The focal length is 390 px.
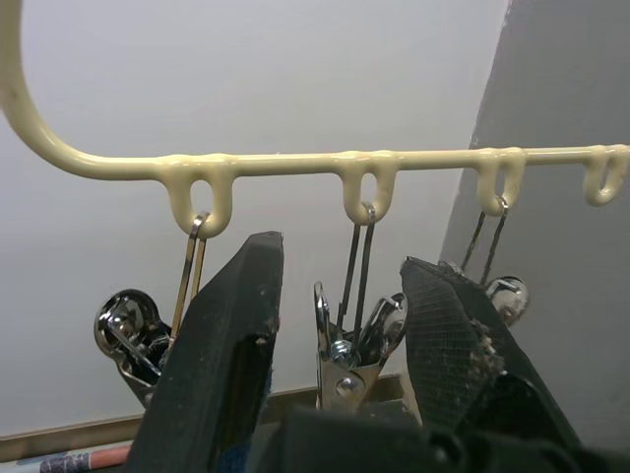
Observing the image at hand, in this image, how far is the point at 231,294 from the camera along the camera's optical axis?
0.071 metres

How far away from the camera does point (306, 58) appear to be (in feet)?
1.813

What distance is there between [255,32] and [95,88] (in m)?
0.222

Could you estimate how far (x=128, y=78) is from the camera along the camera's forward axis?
50.4 centimetres

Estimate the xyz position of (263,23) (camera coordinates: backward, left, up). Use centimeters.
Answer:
(-51.5, 7.2, 28.7)

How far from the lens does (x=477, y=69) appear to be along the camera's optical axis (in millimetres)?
632

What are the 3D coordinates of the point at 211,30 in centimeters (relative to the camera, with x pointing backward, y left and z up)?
(-50.2, 13.8, 27.1)

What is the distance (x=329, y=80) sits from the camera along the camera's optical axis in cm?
57.4

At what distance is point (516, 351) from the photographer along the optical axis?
0.214 ft

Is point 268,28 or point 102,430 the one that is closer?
point 268,28

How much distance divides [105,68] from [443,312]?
0.560 m

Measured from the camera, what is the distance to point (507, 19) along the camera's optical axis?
0.623 metres

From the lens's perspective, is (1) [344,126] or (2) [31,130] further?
(1) [344,126]

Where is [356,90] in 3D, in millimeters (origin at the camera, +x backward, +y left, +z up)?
(-593, -62, 225)

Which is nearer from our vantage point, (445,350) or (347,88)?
(445,350)

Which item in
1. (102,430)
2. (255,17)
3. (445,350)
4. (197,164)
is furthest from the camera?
(102,430)

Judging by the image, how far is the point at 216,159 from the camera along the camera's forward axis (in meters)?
0.120

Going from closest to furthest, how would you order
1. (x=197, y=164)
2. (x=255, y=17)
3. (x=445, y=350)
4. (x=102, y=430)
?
(x=445, y=350) < (x=197, y=164) < (x=255, y=17) < (x=102, y=430)

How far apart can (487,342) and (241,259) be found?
50mm

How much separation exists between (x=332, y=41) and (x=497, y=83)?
0.308 metres

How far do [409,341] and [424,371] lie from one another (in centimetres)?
1.2

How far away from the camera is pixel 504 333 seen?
0.068 m

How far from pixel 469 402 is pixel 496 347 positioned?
1.0 cm
